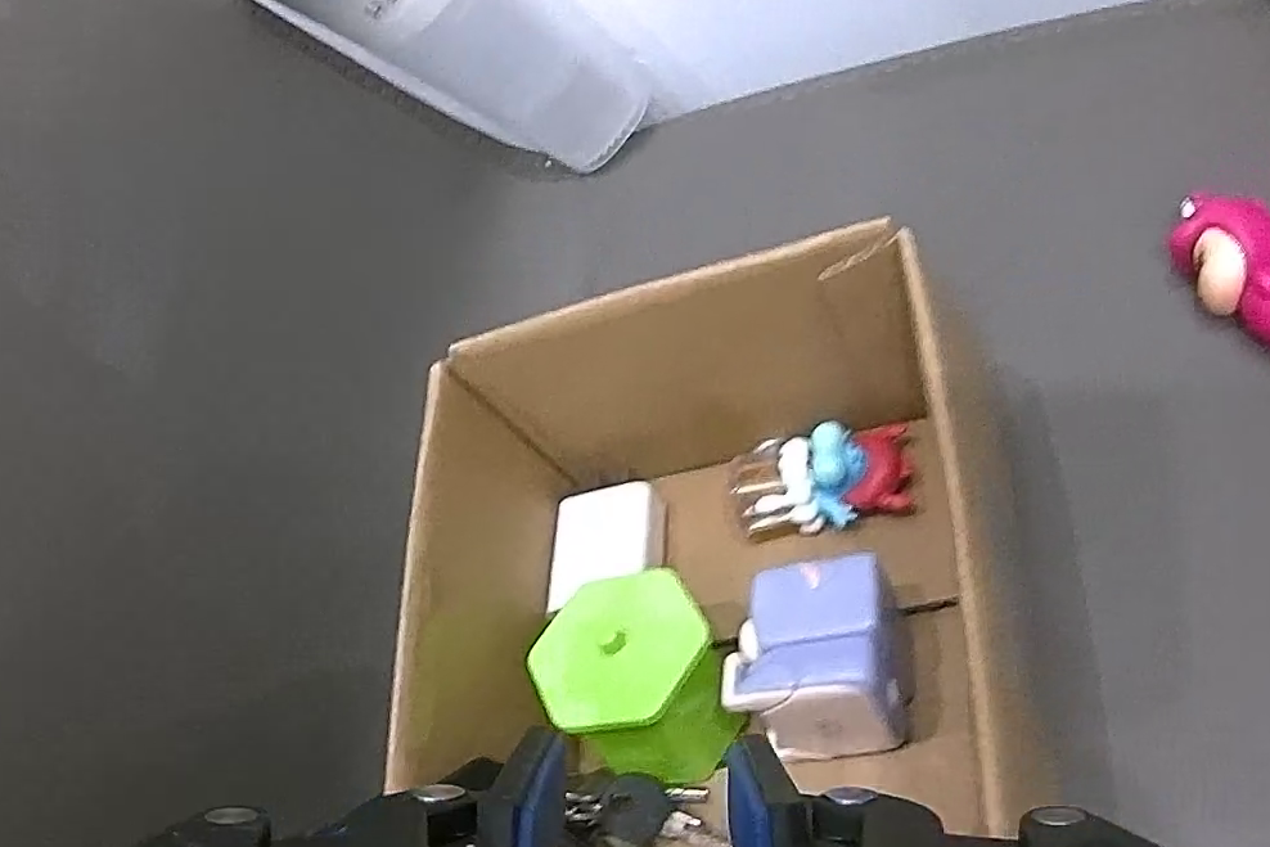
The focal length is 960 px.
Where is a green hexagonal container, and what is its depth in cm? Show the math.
Location: (621, 668)
Edge pixels: (593, 581), (670, 784)
Size in the image = sqrt((670 - 593)^2 + (784 - 581)^2) = 217 px
Actual size: about 6.9 cm
Depth = focal length * actual size / size in the image = 960 * 6.9 / 217 = 30.5 cm
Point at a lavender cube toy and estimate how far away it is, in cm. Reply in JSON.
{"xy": [822, 668], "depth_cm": 26.2}
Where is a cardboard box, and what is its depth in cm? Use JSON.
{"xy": [665, 378], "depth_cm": 31.0}
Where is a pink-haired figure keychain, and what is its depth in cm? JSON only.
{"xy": [1229, 244], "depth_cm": 26.3}
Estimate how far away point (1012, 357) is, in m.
0.319
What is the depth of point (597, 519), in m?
0.343
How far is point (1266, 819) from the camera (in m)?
0.235
